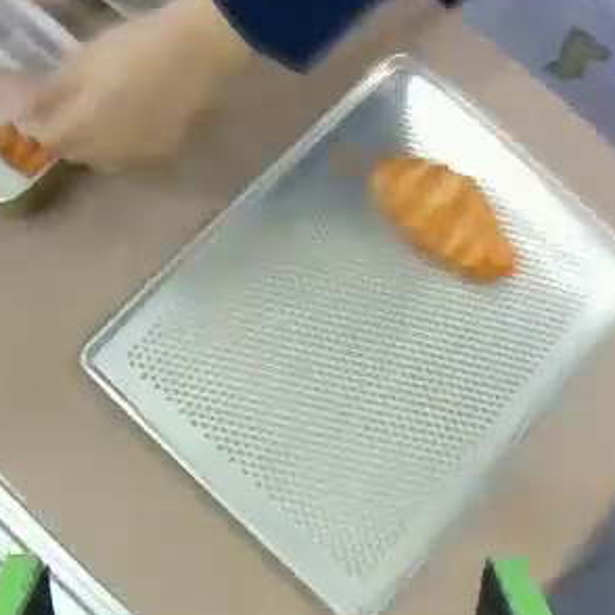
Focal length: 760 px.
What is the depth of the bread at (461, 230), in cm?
62.5
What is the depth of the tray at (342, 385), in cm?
63.0
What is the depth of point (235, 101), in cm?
65.5
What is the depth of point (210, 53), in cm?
47.2
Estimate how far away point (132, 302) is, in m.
0.61
